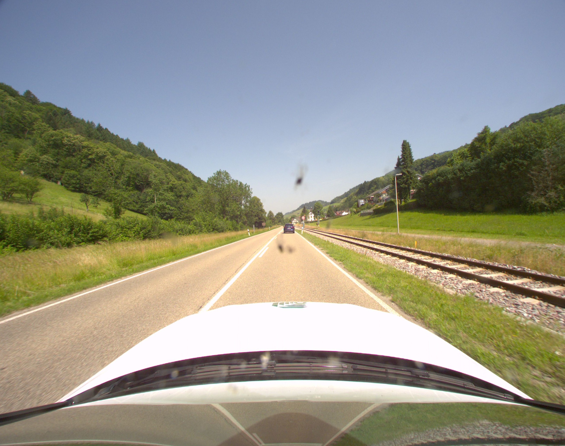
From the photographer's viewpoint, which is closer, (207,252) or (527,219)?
(207,252)

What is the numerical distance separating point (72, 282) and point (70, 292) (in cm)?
145

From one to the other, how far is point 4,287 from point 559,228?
31.7 m

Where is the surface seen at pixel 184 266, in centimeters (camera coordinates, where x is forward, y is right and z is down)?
(836, -402, 176)

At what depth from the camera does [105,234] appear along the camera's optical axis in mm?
24593

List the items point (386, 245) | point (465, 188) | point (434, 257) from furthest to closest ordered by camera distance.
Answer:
point (465, 188) > point (386, 245) > point (434, 257)

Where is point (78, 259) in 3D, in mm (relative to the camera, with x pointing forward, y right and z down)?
(7256, -7133, 1269)

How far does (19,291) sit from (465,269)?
1289cm

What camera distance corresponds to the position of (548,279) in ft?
18.0

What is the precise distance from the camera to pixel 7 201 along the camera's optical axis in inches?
1974

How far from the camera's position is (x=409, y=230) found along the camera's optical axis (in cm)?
3094

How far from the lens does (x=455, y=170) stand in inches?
1570

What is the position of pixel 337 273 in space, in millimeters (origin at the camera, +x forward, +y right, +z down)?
(6570, 1597, 1578)

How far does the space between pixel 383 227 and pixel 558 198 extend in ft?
68.9

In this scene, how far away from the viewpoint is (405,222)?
3941cm

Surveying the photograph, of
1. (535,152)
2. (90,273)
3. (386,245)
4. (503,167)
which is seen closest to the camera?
(90,273)

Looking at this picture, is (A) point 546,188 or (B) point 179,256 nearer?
(B) point 179,256

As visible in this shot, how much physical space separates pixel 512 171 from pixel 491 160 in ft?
14.0

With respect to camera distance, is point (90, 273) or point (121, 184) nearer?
point (90, 273)

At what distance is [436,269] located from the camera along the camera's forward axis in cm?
740

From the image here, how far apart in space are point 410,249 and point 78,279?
598 inches

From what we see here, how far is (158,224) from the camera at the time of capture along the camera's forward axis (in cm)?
3110

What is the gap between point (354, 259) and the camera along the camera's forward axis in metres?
8.73
